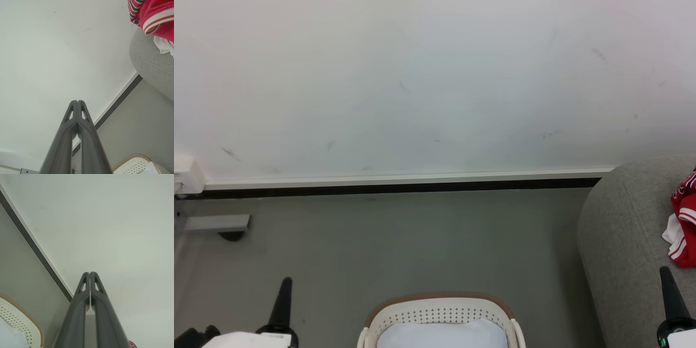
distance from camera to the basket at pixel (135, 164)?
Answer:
roughly 43.7 cm
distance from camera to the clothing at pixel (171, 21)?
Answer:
roughly 20.8 cm
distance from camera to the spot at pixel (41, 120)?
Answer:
roughly 78.0 cm
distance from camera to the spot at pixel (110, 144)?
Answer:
roughly 72.2 cm
